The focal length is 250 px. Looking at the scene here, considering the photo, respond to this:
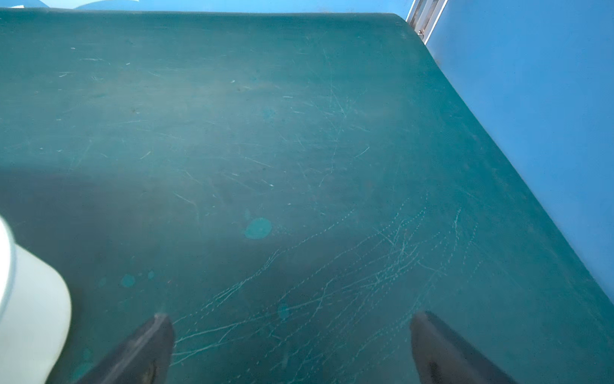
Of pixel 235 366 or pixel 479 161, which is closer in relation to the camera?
pixel 235 366

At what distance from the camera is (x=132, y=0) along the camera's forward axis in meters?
0.333

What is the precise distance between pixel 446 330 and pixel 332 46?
1.107 ft

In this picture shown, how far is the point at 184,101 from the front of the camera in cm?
24.3

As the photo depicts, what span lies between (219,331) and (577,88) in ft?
1.180

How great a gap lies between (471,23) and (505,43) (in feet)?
0.200

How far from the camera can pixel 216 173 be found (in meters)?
0.204

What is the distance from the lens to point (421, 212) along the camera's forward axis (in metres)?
0.218

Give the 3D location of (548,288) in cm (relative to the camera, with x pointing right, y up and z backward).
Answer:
(17.4, -6.6, -20.1)

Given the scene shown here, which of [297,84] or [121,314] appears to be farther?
[297,84]

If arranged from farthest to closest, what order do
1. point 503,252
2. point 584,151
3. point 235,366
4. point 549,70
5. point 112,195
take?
point 549,70 > point 584,151 > point 503,252 > point 112,195 > point 235,366

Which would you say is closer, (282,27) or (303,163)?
(303,163)

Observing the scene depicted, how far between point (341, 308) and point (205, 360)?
0.086 meters

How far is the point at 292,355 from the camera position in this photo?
0.148 metres

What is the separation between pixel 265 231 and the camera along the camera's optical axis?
0.185 m

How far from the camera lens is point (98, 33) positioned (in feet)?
0.928

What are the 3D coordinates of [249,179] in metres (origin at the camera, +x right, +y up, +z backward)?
(-0.048, 0.010, -0.207)

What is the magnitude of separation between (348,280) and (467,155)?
180 mm

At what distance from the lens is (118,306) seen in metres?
0.143

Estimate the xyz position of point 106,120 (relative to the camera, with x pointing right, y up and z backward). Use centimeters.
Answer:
(-18.4, 6.1, -21.5)

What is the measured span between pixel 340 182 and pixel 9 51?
372mm

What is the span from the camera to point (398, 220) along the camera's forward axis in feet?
0.688

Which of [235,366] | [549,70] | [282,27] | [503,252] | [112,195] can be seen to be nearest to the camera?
[235,366]
